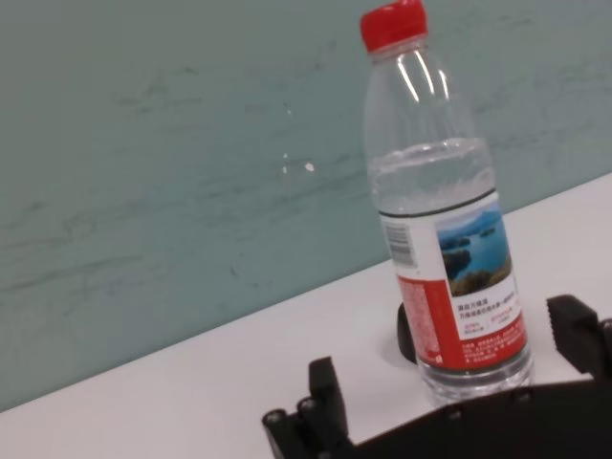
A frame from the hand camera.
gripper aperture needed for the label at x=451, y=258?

That'd be about 0.058 m.

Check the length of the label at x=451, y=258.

It comes to about 0.087 m.

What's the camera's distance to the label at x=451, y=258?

The label at x=451, y=258 sits about 0.288 m away.

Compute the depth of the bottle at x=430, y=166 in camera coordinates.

It's roughly 0.279 m from the lens.

